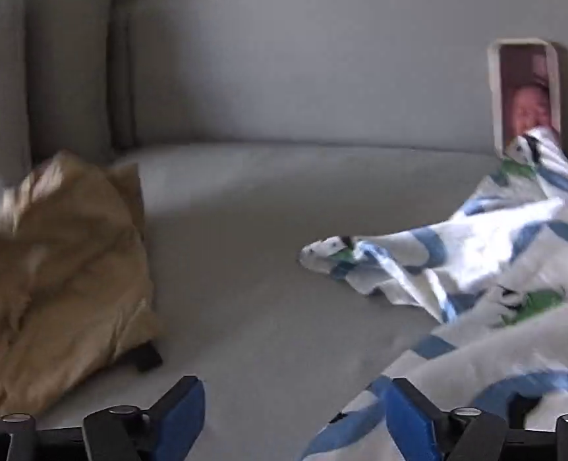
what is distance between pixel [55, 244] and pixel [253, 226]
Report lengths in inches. 9.8 inches
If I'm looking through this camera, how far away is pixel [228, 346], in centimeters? 48.5 centimeters
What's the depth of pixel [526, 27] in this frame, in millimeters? 532 millimeters
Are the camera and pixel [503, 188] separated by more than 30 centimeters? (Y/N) Y
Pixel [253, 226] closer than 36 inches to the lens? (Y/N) Y
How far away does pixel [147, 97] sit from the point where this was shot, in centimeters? 87.6 centimeters
